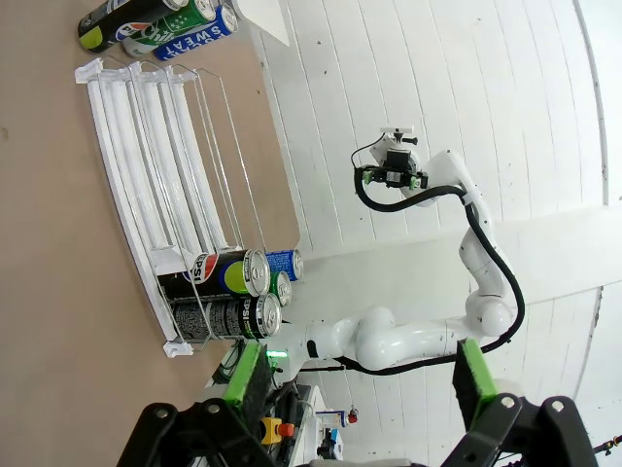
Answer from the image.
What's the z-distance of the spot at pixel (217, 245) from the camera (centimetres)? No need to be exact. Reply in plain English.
The depth of the spot at pixel (217, 245) is 58 centimetres.

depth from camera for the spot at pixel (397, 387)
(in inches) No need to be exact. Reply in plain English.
The estimated depth of the spot at pixel (397, 387) from the camera is 85 inches.

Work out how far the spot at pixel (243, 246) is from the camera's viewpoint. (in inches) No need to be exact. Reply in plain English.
Looking through the camera, the spot at pixel (243, 246) is about 27 inches away.

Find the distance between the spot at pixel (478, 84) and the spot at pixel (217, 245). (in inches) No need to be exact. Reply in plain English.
As the crow flies, the spot at pixel (478, 84) to the spot at pixel (217, 245) is 65 inches.

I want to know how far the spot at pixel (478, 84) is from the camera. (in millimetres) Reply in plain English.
The spot at pixel (478, 84) has a depth from the camera of 1579 millimetres.

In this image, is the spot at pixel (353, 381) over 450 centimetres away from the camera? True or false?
False.

